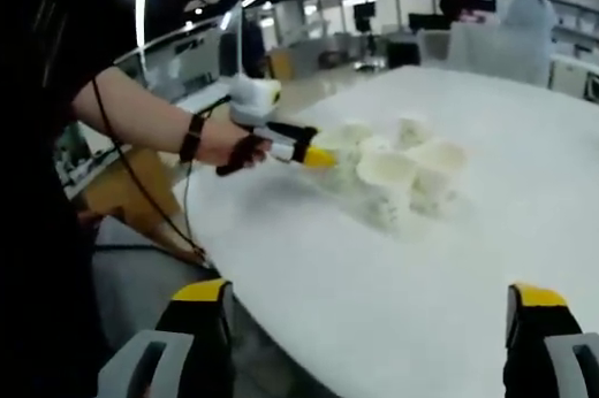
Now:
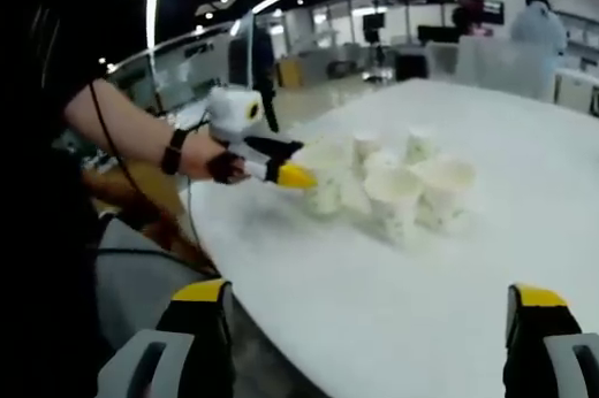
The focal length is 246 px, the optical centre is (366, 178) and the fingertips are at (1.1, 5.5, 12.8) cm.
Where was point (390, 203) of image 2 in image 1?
[384, 188]
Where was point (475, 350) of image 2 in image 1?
[473, 339]
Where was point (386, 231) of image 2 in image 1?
[380, 216]
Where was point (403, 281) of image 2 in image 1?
[399, 266]
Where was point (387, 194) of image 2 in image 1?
[381, 179]
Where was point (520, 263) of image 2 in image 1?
[514, 249]
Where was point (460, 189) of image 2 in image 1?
[453, 173]
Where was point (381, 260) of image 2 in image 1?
[376, 246]
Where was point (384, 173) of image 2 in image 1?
[377, 157]
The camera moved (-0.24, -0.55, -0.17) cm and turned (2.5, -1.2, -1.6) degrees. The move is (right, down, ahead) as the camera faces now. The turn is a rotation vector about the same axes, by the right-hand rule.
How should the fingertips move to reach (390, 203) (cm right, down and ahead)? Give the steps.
In image 1: (384, 188)
Lens distortion: small
With the camera's turn undone = (384, 188) rotated by (-2.5, 1.2, 1.6) degrees = (389, 199)
Disparity in y = 199 - 203 = -4 px, too small to triangulate
Depth ≈ 28.5 cm
Right of the camera = (x - centre x) · depth / focal length = (390 - 366) · 28.5 / 246 = 2.8 cm
Down from the camera = (y - centre y) · depth / focal length = (203 - 178) · 28.5 / 246 = 2.9 cm
Offset = (right, down, depth) - fingertips = (2.8, 2.9, 28.5) - (1.1, 5.5, 12.8) = (1.7, -2.6, 15.7) cm
Would the fingertips close on that exact spot? no
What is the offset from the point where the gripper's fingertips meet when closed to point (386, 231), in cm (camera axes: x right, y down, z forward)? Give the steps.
In image 1: (380, 216)
Lens distortion: small
With the camera's turn undone = (380, 216) rotated by (-2.5, 1.2, 1.6) degrees = (384, 228)
Disparity in y = 228 - 231 = -3 px, too small to triangulate
Depth ≈ 32.9 cm
Right of the camera ≈ 2.7 cm
Down from the camera ≈ 7.3 cm
Offset = (right, down, depth) - fingertips = (2.7, 7.3, 32.9) - (1.1, 5.5, 12.8) = (1.6, 1.8, 20.1) cm
Would the fingertips close on that exact spot? no
